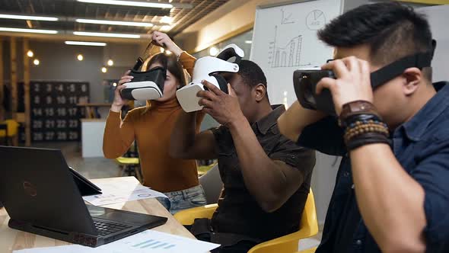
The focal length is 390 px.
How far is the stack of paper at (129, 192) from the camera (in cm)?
159.7
